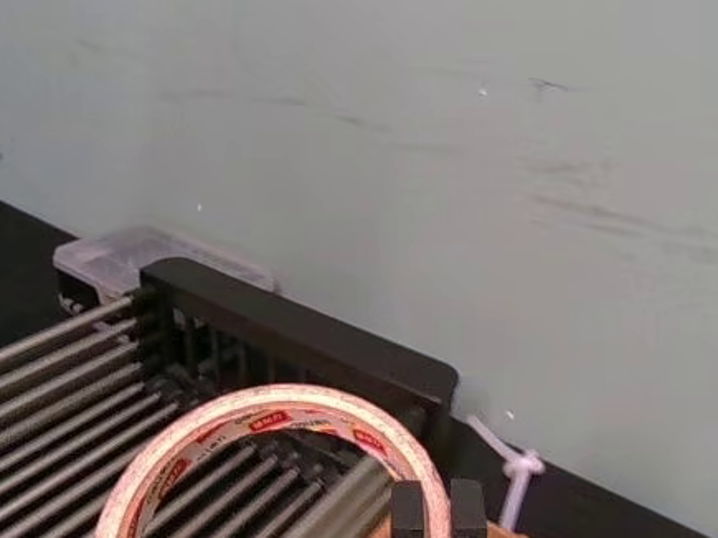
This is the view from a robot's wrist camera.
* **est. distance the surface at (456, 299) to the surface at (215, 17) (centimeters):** 25.4
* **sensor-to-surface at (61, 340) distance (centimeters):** 37.5
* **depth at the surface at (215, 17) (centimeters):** 46.0
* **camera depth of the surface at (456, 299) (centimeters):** 40.4
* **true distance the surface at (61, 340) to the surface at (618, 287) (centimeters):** 30.7
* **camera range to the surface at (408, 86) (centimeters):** 37.8
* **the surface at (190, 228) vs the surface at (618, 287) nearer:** surface at (618, 287)
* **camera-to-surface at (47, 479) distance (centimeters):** 34.6
